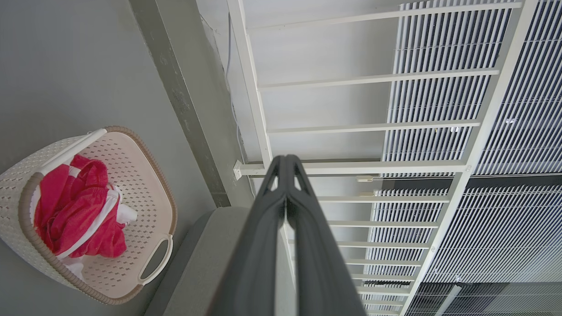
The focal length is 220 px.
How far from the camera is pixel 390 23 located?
75.8 cm

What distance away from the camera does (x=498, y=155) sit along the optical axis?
89.8 centimetres

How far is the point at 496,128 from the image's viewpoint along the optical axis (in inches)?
32.80

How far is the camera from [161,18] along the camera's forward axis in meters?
0.533

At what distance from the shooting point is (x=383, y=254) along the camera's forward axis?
1279 mm

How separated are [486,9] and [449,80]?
20.4 cm

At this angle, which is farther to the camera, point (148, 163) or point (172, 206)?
point (172, 206)

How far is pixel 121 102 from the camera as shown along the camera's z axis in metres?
0.499

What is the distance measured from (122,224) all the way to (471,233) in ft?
4.935

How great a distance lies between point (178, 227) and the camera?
698 mm

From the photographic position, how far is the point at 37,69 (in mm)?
334

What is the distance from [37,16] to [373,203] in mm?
1232

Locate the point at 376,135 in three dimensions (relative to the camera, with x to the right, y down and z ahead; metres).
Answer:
(0.414, -0.098, 0.970)

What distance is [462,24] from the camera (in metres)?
0.601

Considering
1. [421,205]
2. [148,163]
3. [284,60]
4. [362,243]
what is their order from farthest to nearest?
[362,243] > [421,205] > [284,60] > [148,163]

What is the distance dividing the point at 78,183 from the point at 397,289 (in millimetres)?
1654

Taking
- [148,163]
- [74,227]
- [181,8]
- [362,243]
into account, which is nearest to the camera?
[74,227]

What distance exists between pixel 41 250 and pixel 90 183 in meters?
0.132

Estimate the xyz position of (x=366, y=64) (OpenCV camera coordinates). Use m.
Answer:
(0.334, -0.368, 0.859)

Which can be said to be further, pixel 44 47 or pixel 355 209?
pixel 355 209

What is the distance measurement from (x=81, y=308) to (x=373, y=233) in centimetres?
119.4

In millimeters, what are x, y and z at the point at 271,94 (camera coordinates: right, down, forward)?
(-44, -280, 960)

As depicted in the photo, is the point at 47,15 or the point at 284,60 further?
the point at 284,60
